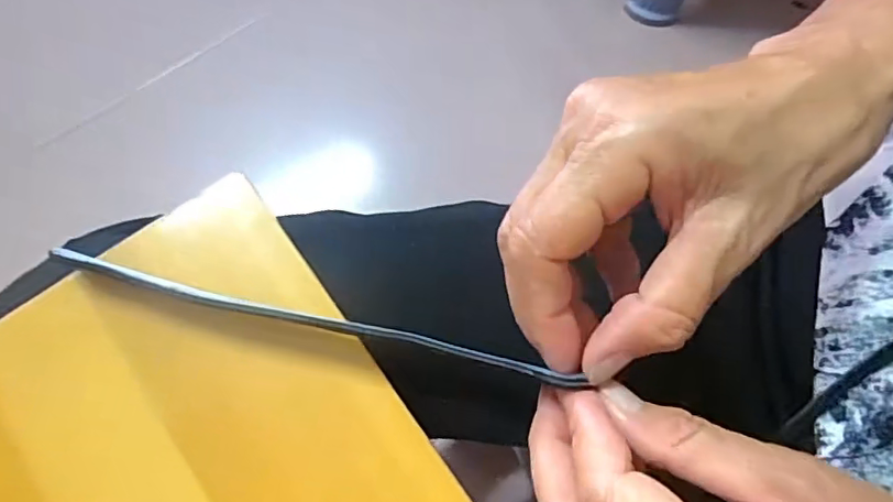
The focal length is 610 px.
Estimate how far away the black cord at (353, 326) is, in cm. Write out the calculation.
Opposite edges: (50, 255), (591, 388)
Actual size: about 19.0 cm
Apparent size = sqrt((591 - 50)^2 + (388 - 255)^2) = 557 px
Distance from the camera = focal length * actual size / apparent size = 610 * 19.0 / 557 = 20.8 cm
